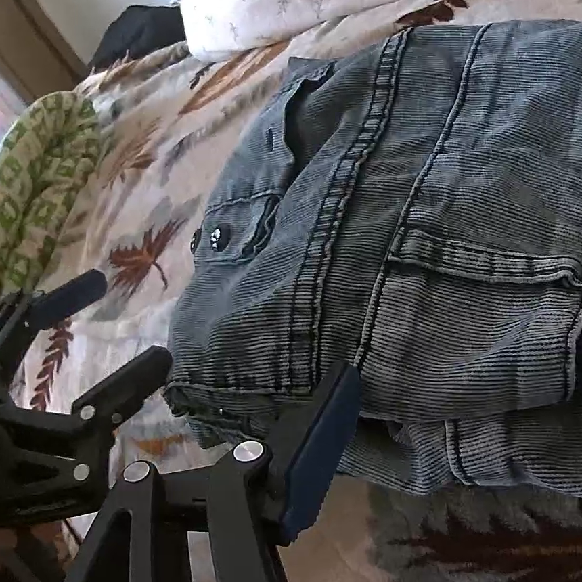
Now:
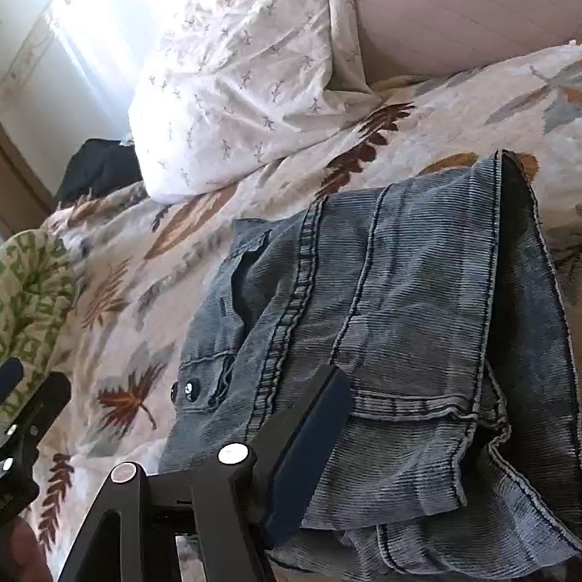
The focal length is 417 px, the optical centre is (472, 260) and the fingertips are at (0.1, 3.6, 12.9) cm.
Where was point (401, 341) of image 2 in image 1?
[501, 186]
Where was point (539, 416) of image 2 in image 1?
out of view
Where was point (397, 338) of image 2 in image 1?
[497, 181]
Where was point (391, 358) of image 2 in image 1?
[489, 204]
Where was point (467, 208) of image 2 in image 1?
out of view
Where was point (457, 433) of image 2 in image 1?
[570, 304]
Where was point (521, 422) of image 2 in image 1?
out of view
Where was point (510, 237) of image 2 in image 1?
out of view
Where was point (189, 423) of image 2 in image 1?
[214, 279]
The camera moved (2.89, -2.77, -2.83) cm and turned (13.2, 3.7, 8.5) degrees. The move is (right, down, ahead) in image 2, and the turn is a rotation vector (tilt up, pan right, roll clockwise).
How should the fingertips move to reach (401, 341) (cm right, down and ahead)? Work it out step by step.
Same point in image 1: (501, 186)
Lens distortion: small
Without the rotation = (501, 186) rotated by (-13.2, -3.7, -8.5) degrees = (470, 281)
Disparity in x = 470 − 401 = 69 px
Pixels from centre = 470 − 472 = -2 px
Depth = (focal length × move right − pixels from centre × move ahead) ÷ disparity = (417 × 2.89 − (-2) × (-2.83)) ÷ 69 = (1205.13 − 5.66) ÷ 69 = 1199.47 ÷ 69 = 17.4 cm
Right of the camera = (x − centre x) × depth ÷ focal length = (401 − 472) × 17.4 ÷ 417 = -3.0 cm
Down from the camera = (y − centre y) × depth ÷ focal length = (341 − 260) × 17.4 ÷ 417 = 3.4 cm
Offset = (right, down, depth) − fingertips = (-3.0, 3.4, 17.4) − (0.1, 3.6, 12.9) = (-3.1, -0.2, 4.5) cm
Between the fingers? no
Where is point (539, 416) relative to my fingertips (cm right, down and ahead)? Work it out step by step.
Same point in image 1: out of view, so can't triangulate
Depth by eye ≈ 15.4 cm
Right of the camera ≈ 2.6 cm
Down from the camera ≈ 6.1 cm
Offset = (right, down, depth) − fingertips = (2.6, 6.1, 15.4) − (0.1, 3.6, 12.9) = (2.5, 2.5, 2.5) cm
Between the fingers? no
